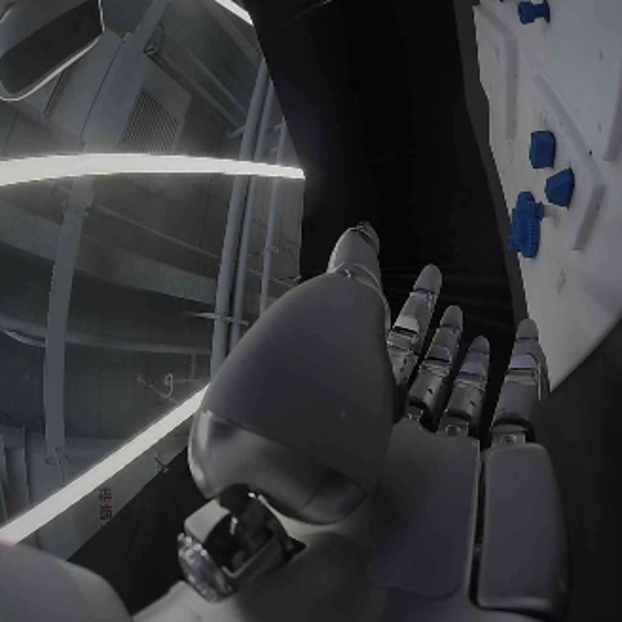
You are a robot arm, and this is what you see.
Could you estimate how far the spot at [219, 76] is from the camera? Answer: The spot at [219, 76] sits about 2329 mm away.
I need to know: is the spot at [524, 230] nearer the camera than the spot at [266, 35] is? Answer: yes
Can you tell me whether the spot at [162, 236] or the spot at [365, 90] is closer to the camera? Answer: The spot at [365, 90].
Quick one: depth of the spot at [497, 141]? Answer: About 287 mm.
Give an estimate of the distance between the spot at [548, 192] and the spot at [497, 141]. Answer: Straight line: 264 mm.
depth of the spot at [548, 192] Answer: Roughly 111 mm from the viewpoint.
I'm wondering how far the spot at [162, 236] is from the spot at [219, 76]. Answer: approx 1605 mm
